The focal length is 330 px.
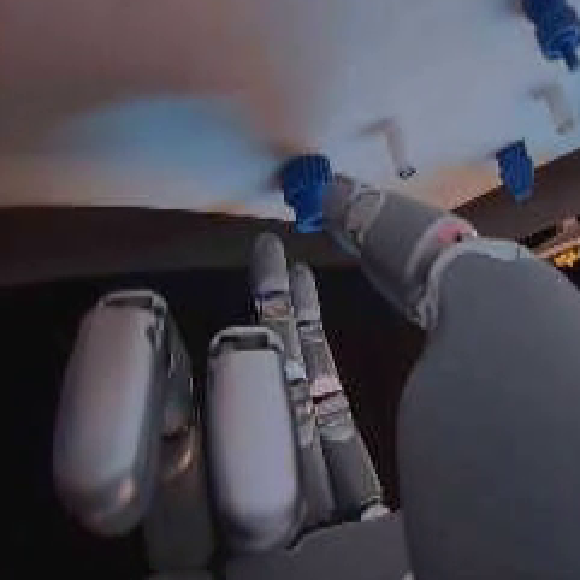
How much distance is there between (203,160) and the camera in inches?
4.51

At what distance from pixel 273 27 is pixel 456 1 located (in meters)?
0.048

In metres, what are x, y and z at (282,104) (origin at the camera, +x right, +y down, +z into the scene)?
(-0.004, -0.047, 0.099)

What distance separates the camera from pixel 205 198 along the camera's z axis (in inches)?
5.45

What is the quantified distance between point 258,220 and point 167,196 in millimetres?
80

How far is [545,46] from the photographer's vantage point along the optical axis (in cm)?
6.4

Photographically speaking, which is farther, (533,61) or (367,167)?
(367,167)

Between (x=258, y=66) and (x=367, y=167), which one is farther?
(x=367, y=167)

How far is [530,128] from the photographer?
0.133m

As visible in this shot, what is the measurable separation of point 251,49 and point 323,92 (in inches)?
1.15

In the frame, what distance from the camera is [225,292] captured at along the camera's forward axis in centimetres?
23.7

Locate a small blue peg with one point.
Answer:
(304, 186)

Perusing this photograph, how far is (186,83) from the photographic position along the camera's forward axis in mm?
82

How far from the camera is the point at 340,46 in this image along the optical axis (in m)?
0.081

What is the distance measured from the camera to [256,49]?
0.255ft

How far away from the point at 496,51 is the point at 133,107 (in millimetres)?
113

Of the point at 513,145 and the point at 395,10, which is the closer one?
the point at 395,10

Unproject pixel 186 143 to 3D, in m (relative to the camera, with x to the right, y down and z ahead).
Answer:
(-0.035, -0.038, 0.104)
